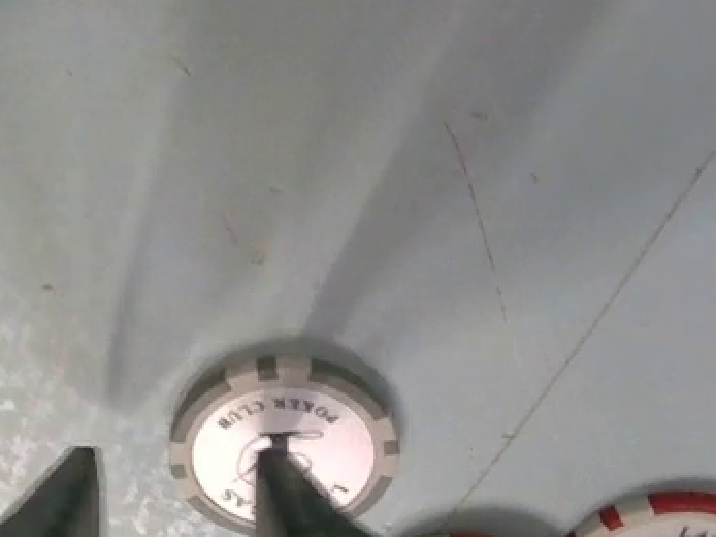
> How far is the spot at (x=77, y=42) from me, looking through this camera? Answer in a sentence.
From the viewpoint of this photo, the spot at (x=77, y=42) is 4.7 inches away.
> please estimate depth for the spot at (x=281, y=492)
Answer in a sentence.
Seen from the camera, the spot at (x=281, y=492) lies at a depth of 4.5 inches.
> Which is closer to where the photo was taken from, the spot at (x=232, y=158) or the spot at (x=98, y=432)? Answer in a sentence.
Between the spot at (x=232, y=158) and the spot at (x=98, y=432), the lens is nearest to the spot at (x=232, y=158).
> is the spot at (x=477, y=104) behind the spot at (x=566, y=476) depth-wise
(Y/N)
N
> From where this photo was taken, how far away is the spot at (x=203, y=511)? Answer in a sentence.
From the viewpoint of this photo, the spot at (x=203, y=511) is 6.3 inches away.
